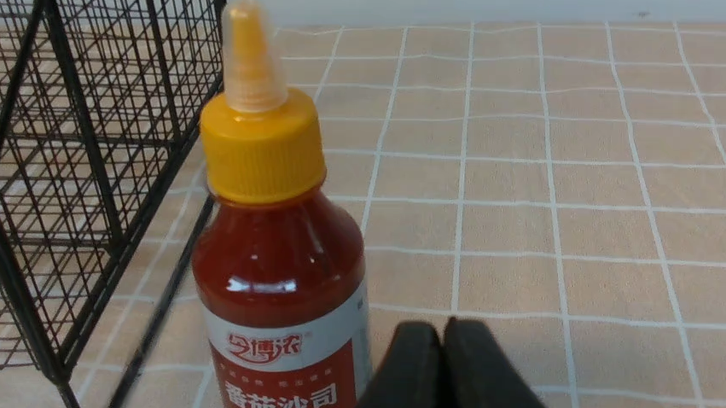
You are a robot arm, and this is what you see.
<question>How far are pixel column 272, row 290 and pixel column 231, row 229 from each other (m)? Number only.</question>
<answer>0.020</answer>
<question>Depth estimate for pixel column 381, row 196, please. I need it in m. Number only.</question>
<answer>0.422</answer>
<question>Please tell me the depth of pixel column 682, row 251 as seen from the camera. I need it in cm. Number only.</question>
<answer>37.2</answer>
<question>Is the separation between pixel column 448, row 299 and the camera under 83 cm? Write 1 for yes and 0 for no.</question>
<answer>1</answer>
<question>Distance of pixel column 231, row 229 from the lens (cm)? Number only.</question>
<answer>21.3</answer>
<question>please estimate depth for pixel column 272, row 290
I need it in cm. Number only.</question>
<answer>20.8</answer>
